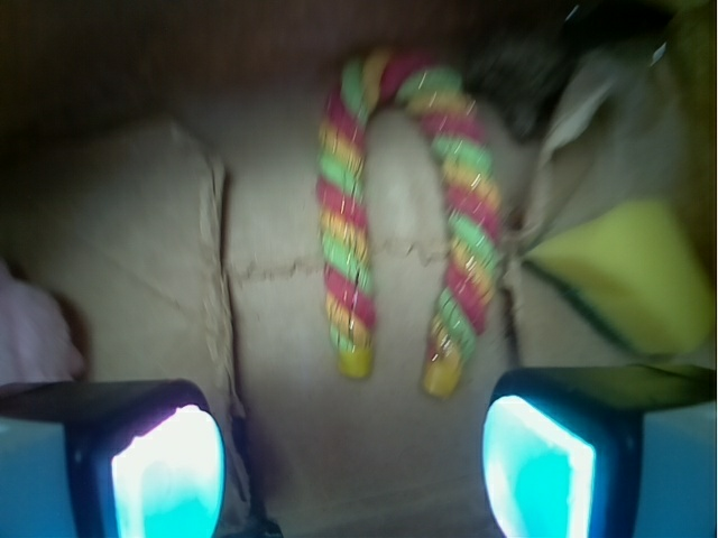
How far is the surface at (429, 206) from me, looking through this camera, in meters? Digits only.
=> 0.142
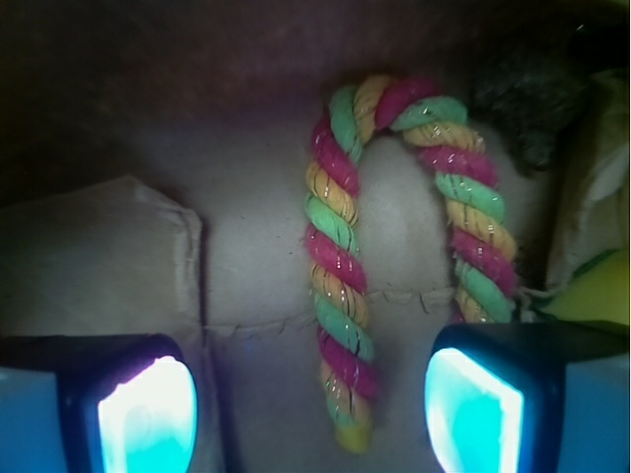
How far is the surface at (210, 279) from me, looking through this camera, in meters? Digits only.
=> 0.110
